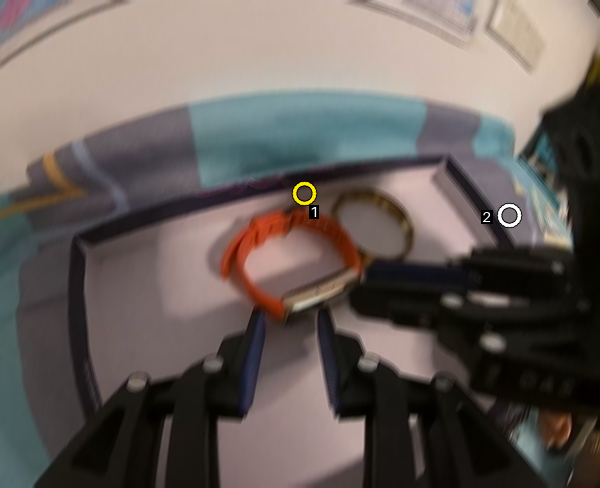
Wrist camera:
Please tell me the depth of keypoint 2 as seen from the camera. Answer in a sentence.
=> The camera is 234 mm from keypoint 2.
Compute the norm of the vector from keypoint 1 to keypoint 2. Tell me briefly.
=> Roughly 263 mm in a straight line.
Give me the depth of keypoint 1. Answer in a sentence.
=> It's roughly 163 mm from the lens.
